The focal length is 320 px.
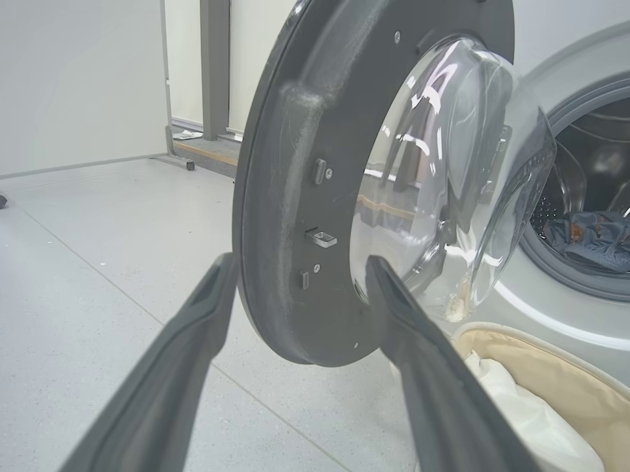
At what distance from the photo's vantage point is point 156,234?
91.6 cm

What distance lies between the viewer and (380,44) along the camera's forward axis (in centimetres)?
14.2

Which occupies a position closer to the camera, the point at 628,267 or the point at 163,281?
the point at 628,267

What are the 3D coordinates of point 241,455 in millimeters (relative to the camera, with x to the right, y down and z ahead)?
(-105, 314, 459)

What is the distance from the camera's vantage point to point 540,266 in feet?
1.682

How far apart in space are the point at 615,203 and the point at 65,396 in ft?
3.472

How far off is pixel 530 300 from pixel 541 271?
5.4cm

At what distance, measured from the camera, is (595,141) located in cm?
63.6

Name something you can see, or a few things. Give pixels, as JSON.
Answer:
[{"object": "washing machine door", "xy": [279, 196]}]

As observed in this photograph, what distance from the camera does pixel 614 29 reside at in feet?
1.179

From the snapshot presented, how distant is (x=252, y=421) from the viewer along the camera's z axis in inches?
20.04

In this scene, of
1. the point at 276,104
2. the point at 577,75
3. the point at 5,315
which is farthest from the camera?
the point at 5,315

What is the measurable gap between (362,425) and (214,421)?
0.236 meters

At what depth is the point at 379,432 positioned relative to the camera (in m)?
0.529

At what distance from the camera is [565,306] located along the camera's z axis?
1.679 feet

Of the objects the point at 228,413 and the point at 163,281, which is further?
the point at 163,281

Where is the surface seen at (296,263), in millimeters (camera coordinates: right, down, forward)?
(-9, 14, 164)

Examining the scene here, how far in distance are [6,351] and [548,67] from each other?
3.070 feet
